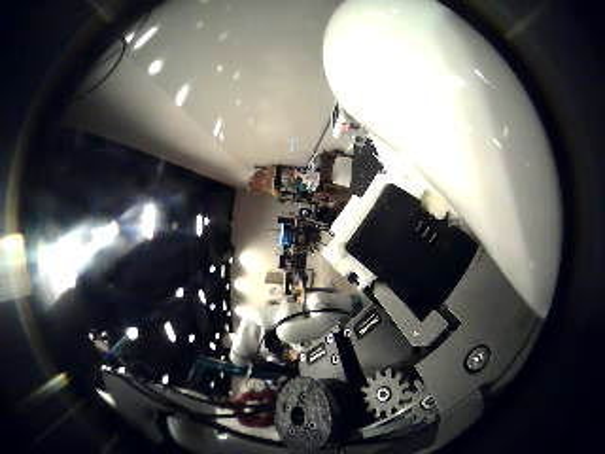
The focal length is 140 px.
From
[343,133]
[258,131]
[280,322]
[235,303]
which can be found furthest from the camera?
[235,303]

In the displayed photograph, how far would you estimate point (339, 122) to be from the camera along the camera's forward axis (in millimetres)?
615

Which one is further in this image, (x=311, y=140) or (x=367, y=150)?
(x=311, y=140)

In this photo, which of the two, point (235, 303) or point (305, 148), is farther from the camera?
point (235, 303)

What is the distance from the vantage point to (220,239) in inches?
213.44

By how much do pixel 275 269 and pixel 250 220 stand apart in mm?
2484

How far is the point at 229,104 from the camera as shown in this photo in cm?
89.4

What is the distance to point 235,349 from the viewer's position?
14.01 inches

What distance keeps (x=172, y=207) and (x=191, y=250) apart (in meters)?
1.522

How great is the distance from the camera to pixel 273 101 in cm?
87.3

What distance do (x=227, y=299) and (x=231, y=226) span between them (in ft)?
11.614

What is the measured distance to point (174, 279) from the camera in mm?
2948

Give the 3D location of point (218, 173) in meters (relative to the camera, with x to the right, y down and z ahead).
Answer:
(-2.420, -1.518, 3.702)

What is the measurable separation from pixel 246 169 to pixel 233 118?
1.876m

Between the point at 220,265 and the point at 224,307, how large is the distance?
2.054 m

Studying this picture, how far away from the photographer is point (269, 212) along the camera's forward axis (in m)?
6.276

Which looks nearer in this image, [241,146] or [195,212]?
[241,146]

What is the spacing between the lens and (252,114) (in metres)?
1.051

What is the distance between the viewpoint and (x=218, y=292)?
16.995 feet

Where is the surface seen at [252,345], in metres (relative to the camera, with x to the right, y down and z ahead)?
(-0.166, 0.414, 0.382)

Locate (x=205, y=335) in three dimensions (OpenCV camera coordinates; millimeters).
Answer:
(-3658, 4251, 3860)

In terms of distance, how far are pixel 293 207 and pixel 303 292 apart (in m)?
4.256

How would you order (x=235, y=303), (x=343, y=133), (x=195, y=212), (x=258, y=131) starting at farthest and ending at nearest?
1. (x=235, y=303)
2. (x=195, y=212)
3. (x=258, y=131)
4. (x=343, y=133)
